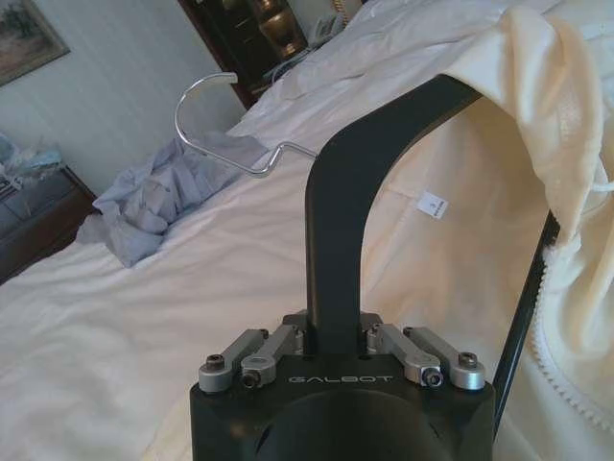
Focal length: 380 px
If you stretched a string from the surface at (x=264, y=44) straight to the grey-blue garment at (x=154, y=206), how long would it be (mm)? 2964 millimetres.
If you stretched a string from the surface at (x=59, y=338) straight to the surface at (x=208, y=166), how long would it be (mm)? 420 millimetres.
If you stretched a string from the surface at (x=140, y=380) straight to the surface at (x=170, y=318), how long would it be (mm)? 82 millimetres.
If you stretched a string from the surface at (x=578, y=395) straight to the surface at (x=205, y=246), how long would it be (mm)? 481 millimetres.
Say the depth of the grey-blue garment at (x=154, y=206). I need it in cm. 71.4 centimetres.
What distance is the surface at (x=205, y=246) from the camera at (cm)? 56.2 centimetres.
